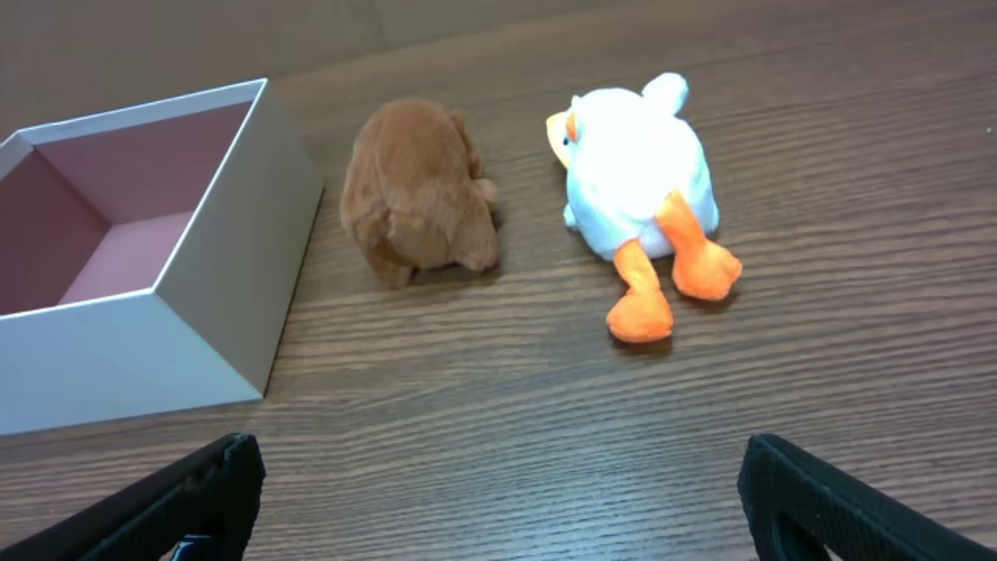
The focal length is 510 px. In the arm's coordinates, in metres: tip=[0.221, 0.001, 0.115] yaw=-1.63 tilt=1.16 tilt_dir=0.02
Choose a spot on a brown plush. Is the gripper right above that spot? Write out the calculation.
Brown plush: at (421, 194)
Where the gripper would land: below the image
Gap right in the image ≈ -0.051 m
Gap up in the image ≈ 0.169 m
Image right, in the arm's axes = (cos(yaw), sin(yaw)) = (cos(-1.63), sin(-1.63)) = (-0.059, -0.998)
Image up, in the arm's axes = (-sin(yaw), cos(yaw)) = (0.998, -0.059)
Move = gap right · image right + gap up · image up = -0.051 · (-0.059, -0.998) + 0.169 · (0.998, -0.059) = (0.172, 0.041) m
Target = tip + move = (0.221, 0.001) + (0.172, 0.041) = (0.393, 0.042) m
Length of the move = √(0.172² + 0.041²) = 0.177 m
Lined up (within 0.02 m)? 0.177 ≥ 0.02, so no
